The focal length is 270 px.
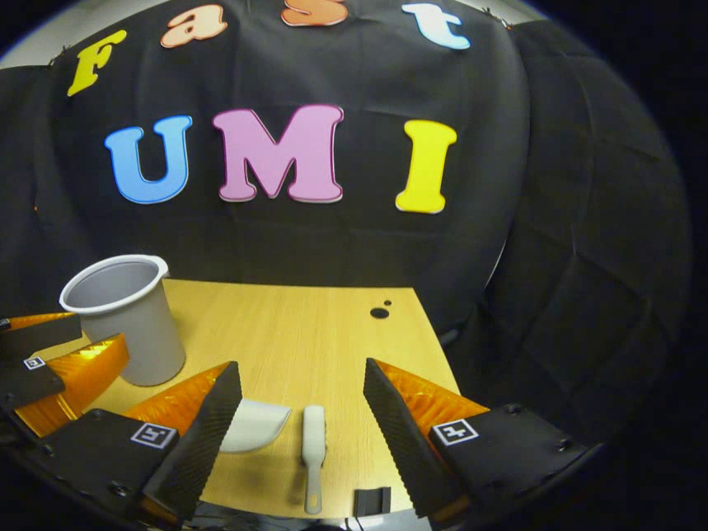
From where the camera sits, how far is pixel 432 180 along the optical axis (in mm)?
666

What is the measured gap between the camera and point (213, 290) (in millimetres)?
780

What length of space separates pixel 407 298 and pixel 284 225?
0.466 meters

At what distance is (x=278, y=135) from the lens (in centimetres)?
54.5

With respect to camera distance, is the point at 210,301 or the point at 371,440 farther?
the point at 210,301

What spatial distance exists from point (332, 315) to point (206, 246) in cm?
44.1

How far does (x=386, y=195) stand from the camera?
0.677 meters

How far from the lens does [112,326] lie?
272 mm

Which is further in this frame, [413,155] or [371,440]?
[413,155]

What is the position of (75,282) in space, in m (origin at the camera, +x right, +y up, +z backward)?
(-0.528, -0.042, -0.295)

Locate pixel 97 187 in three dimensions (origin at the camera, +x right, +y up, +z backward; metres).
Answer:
(-0.796, 0.291, -0.508)

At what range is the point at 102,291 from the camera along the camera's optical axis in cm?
36.8

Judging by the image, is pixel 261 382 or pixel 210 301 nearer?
pixel 261 382

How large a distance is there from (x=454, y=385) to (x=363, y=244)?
0.489m

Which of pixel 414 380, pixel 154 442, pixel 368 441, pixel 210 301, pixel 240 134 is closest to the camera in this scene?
pixel 154 442

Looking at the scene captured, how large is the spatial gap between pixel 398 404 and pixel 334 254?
2.228 feet

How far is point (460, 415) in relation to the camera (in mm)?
89

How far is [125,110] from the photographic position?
0.403 m

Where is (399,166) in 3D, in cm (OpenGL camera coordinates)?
(12.6, 28.2, -63.4)

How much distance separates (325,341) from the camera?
623 mm

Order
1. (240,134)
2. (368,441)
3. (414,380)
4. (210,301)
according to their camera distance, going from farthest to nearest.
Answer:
(210,301) > (240,134) > (368,441) > (414,380)

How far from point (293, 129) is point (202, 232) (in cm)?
41.9

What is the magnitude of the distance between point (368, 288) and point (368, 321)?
0.188 meters
